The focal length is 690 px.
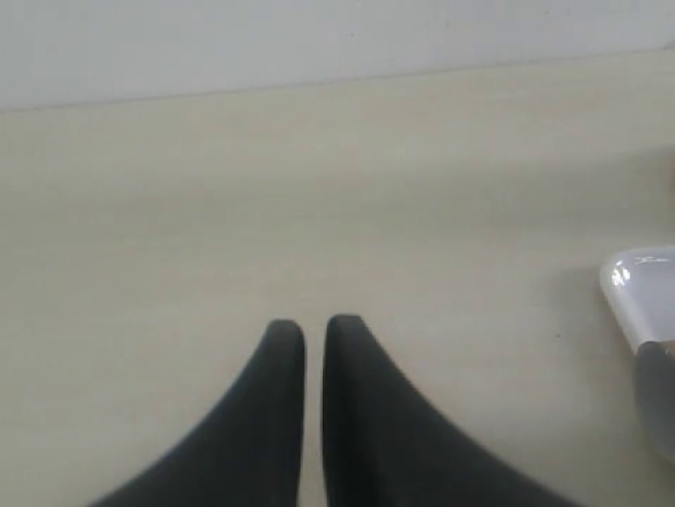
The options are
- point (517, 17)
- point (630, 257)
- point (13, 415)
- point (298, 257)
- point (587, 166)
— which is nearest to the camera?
point (13, 415)

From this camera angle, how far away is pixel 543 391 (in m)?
0.347

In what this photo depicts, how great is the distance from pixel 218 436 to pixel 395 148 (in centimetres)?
49.2

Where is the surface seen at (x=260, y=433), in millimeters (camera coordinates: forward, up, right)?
(79, -20, -9)

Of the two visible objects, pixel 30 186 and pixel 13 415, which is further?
pixel 30 186

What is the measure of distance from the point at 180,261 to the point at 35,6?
1.045 ft

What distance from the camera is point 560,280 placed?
1.355 feet

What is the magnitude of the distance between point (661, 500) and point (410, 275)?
17.7cm

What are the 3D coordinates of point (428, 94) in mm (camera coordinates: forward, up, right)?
(634, 146, 84)

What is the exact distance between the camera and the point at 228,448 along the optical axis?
7.5cm

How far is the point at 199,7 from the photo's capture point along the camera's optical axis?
61.5cm

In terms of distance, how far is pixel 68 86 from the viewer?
0.650 metres

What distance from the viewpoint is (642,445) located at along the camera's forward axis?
0.319 metres

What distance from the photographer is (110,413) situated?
0.352 metres

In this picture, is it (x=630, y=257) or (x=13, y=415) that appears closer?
(x=13, y=415)

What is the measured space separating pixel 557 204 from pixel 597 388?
0.165 meters

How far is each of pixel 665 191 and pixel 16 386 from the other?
16.72 inches

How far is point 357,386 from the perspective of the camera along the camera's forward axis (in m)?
0.092

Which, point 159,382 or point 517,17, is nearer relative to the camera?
point 159,382

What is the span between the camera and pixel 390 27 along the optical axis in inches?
25.28

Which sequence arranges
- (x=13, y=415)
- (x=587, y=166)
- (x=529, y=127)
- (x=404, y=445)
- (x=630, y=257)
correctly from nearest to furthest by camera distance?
(x=404, y=445) < (x=13, y=415) < (x=630, y=257) < (x=587, y=166) < (x=529, y=127)

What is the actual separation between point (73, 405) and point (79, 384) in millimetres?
14

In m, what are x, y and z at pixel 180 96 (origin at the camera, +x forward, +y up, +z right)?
(0.667, 0.154, -0.154)
